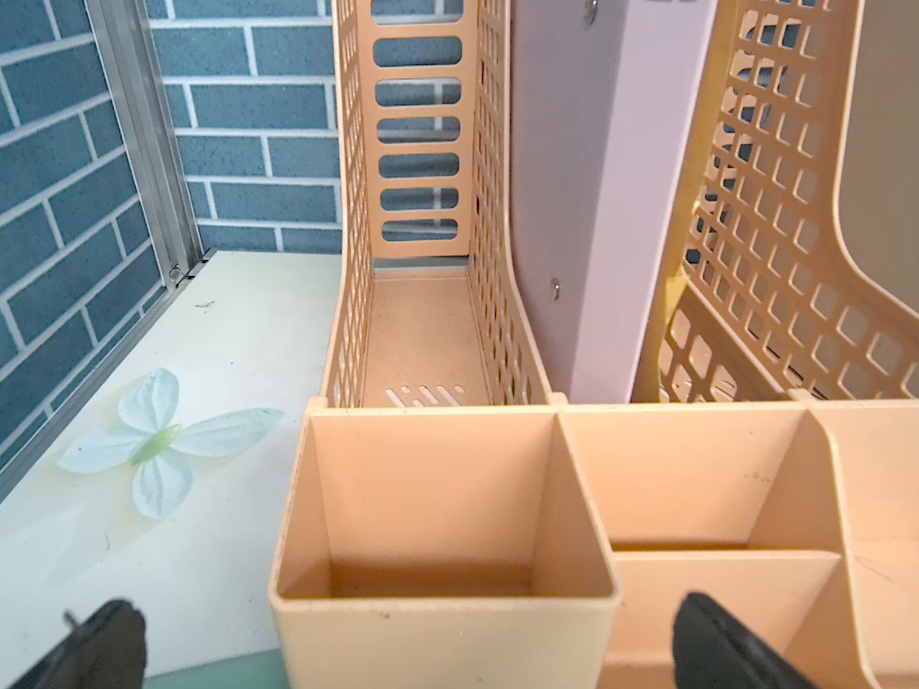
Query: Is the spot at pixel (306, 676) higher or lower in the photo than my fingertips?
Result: lower
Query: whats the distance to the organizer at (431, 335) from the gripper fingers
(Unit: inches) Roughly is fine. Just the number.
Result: 11
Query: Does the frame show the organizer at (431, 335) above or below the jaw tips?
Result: above
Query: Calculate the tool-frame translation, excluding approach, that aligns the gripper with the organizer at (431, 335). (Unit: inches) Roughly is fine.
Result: right 1; down 5
